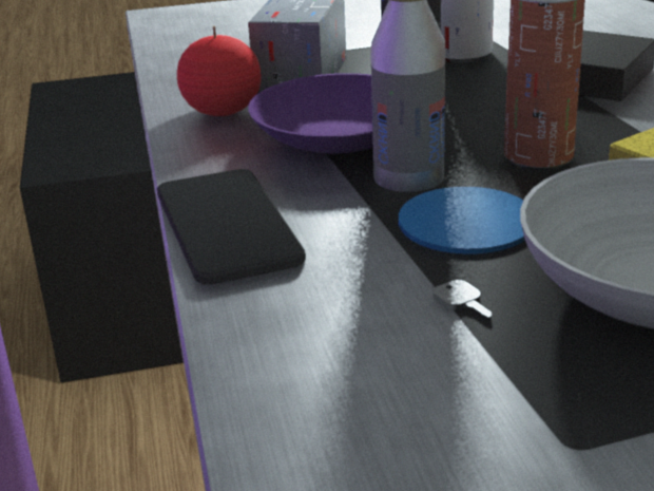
- Checking: how far is the can seen at <543, 73> from the bowl seen at <319, 112> in centimetres? Leave out the unit.
= 22.3
- Checking: how far is the spot at <154, 434> from the box seen at <299, 34> in centimetres? Leave out the unit.
= 114.7
- Checking: how far is the spot at <596, 373> from the spot at <359, 350> in centimetres? Leave out the unit.
= 12.9
- Checking: how far is the spot at <99, 258> from the spot at <449, 214> in centimetres? Leave out the unit.
= 132.1
- Checking: how far is the spot at <275, 238> from the spot at <561, 88> in centimetres? Leave out the unit.
= 23.9
- Please report the distance between the lens and the box seen at <299, 34>. Measure in centimetres. Leave out the unit.
= 89.5
- Find the distance between the bowl seen at <319, 112> and the camera. Measure in centimetres. Leave out the unit.
= 87.4
- Report the depth value at the can seen at <543, 73>. Measure in centimetres. Leave out the unit.
= 72.3
